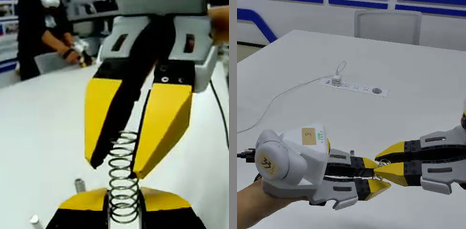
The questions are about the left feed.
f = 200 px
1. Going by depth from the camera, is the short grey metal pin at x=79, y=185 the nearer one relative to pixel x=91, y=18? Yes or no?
Yes.
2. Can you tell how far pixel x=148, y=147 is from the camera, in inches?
About 3 inches.
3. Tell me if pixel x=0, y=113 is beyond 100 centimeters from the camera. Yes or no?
No.
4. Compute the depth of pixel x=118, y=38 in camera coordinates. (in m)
About 0.14 meters.
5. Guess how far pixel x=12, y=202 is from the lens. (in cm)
About 30 centimeters.
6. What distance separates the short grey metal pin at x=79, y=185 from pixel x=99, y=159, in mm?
About 208 millimeters.
